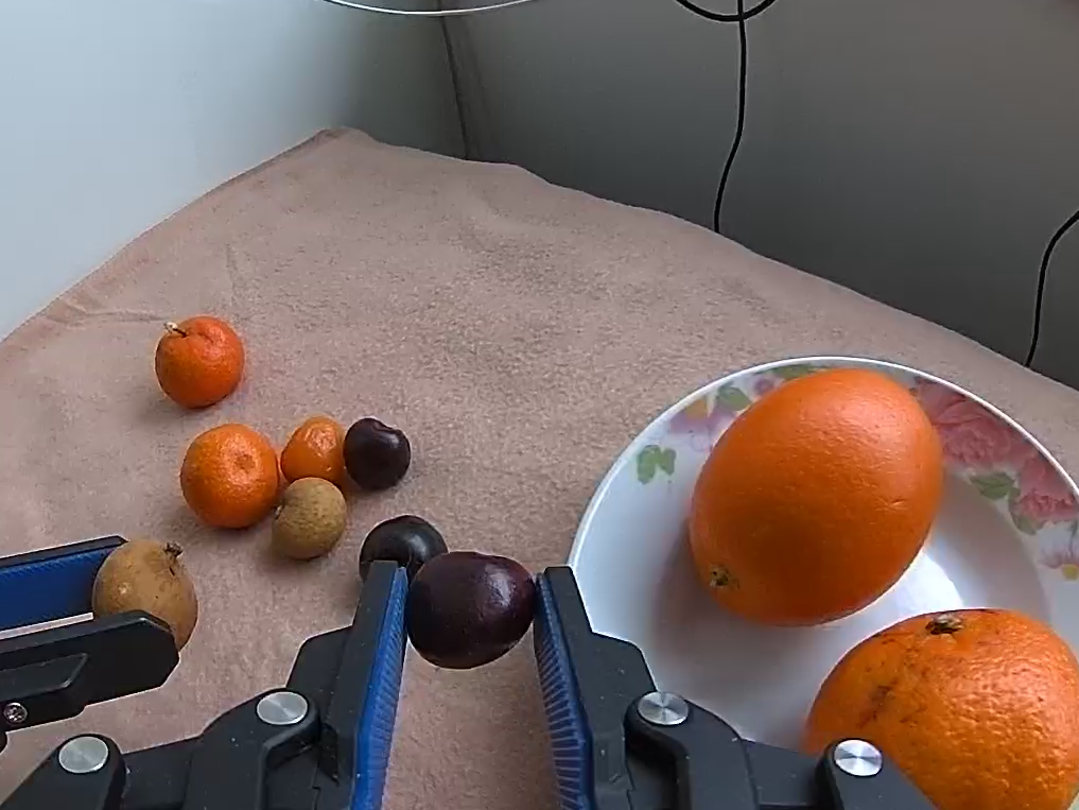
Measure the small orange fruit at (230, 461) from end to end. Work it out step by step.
Actual size ≈ 3.7 cm
Opposite edges: (230, 424), (230, 528)
Size in the image = 528 − 424 = 104 px
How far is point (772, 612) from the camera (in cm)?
14.1
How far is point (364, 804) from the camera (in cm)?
6.7
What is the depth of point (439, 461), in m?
0.234
